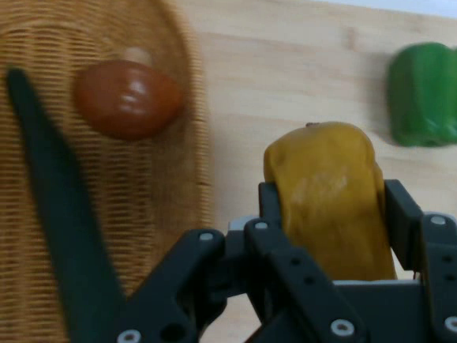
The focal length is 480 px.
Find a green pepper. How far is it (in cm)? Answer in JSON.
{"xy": [434, 94], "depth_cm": 36.8}
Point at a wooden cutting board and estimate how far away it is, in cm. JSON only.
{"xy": [316, 59], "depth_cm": 43.2}
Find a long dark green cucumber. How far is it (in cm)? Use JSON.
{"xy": [58, 217], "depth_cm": 32.0}
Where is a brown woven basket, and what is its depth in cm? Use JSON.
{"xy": [178, 82], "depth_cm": 36.0}
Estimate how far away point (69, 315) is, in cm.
29.5
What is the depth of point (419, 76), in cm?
37.0
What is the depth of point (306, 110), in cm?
42.0
